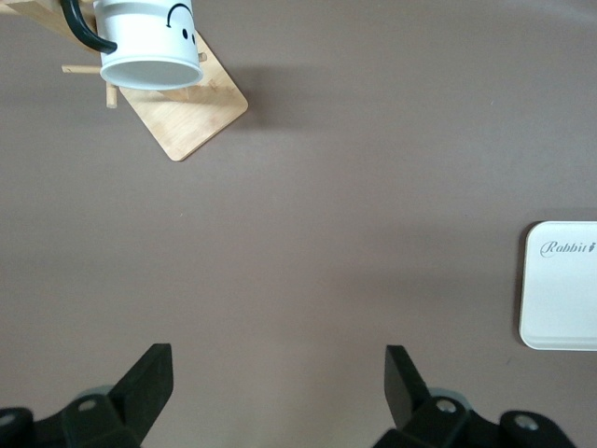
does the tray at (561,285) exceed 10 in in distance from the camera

yes

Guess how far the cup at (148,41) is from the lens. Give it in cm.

31.4 cm

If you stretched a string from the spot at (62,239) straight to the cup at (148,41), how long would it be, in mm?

476 mm

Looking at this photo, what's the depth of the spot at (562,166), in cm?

58.4 cm

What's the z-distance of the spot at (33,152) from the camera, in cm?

62.6 cm

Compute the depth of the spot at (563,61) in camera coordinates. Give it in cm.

56.4 cm

